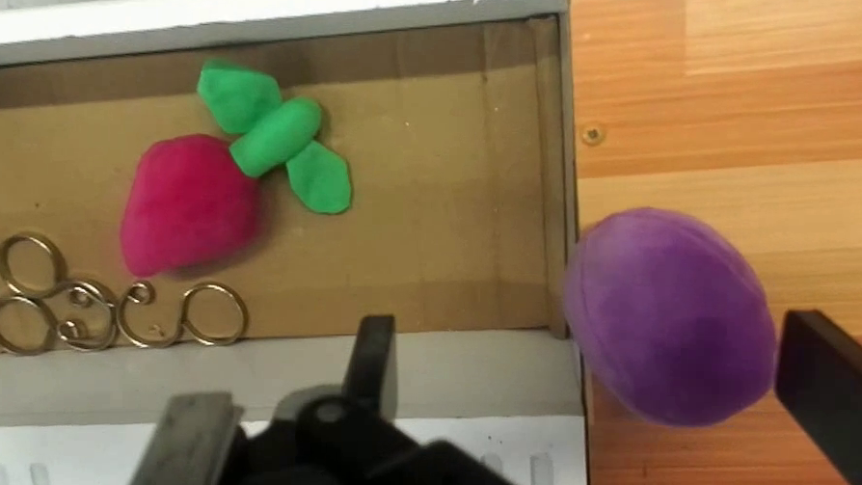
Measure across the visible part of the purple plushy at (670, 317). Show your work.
Real size ≈ 7.2 cm
Endpoints: (614, 213), (726, 419)
Size in pixels = sqrt((726 - 614)^2 + (419 - 213)^2) = 234 px
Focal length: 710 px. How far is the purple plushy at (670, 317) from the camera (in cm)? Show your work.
Distance from the camera = focal length * real size / size in pixels = 710 * 7.2 / 234 = 21.8 cm
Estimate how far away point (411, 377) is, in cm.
34.0
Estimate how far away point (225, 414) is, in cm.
11.0
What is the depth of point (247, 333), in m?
0.389
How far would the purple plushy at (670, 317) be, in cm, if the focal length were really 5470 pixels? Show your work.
Distance from the camera = focal length * real size / size in pixels = 5470 * 7.2 / 234 = 168.3 cm
